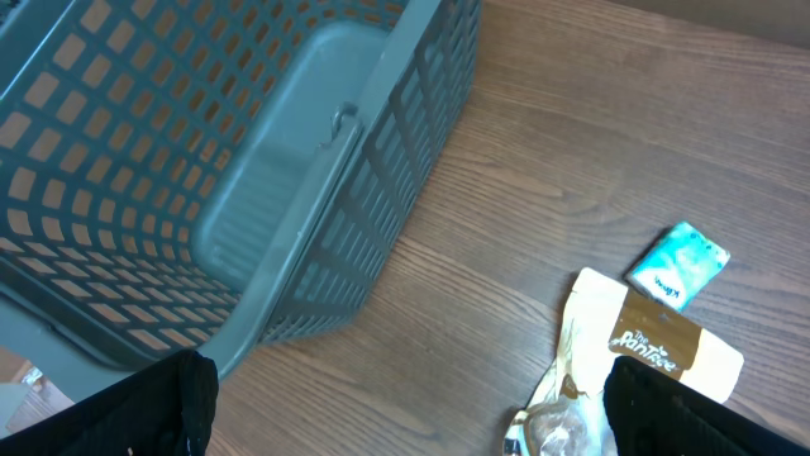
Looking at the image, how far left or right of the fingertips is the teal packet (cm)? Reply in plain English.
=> The arm's lateral step to align the jaws with the teal packet is 25.8cm to the right.
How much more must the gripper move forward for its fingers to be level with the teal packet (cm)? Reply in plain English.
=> Projected onto the approach axis, the distance from the fingertips to the teal packet comes to 25.6cm.
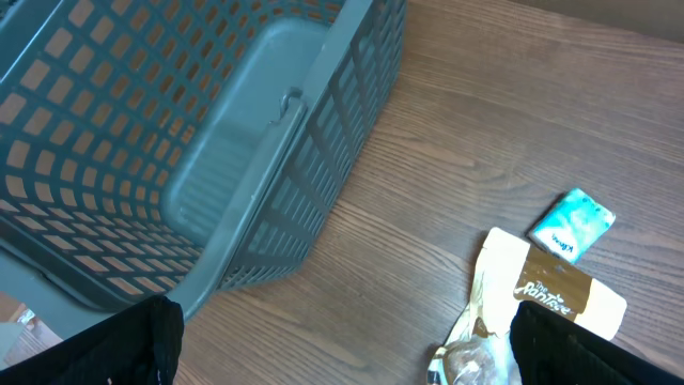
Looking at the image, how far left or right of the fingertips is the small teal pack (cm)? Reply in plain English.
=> The arm's lateral step to align the jaws with the small teal pack is 25.8cm to the right.
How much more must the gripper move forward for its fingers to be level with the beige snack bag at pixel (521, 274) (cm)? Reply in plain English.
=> Projected onto the approach axis, the distance from the fingertips to the beige snack bag comes to 21.5cm.
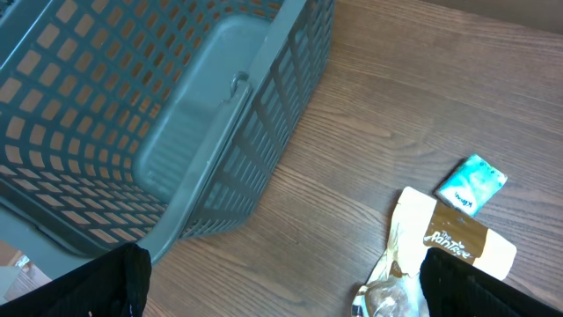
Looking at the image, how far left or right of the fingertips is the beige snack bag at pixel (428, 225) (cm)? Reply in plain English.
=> The arm's lateral step to align the jaws with the beige snack bag is 18.5cm to the right.
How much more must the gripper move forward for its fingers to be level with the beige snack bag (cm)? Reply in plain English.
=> Projected onto the approach axis, the distance from the fingertips to the beige snack bag comes to 21.5cm.
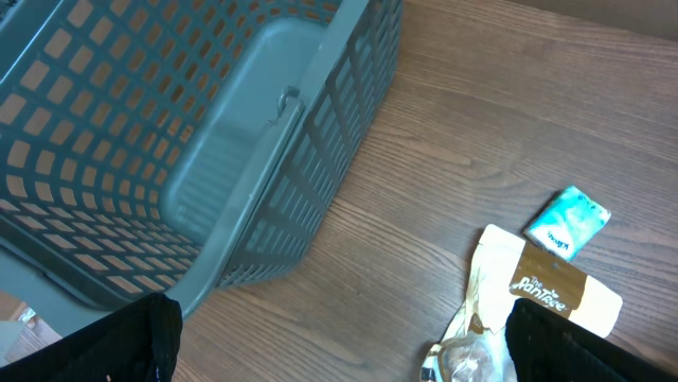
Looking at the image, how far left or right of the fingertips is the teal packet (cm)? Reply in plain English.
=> The arm's lateral step to align the jaws with the teal packet is 25.8cm to the right.
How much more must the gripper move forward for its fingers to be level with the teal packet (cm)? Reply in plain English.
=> Projected onto the approach axis, the distance from the fingertips to the teal packet comes to 25.6cm.
